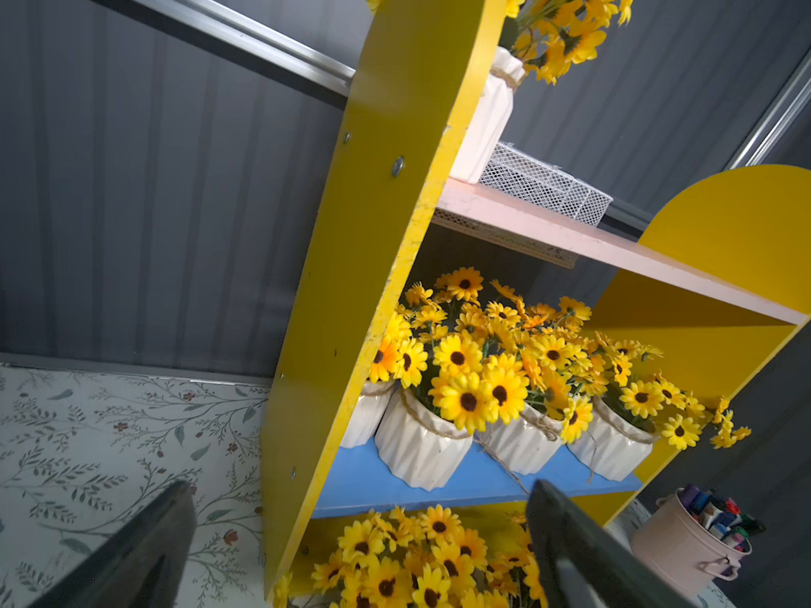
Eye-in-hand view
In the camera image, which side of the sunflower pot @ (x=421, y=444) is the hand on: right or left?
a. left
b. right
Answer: a.
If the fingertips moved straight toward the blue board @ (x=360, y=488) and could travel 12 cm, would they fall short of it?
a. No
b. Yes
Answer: b.
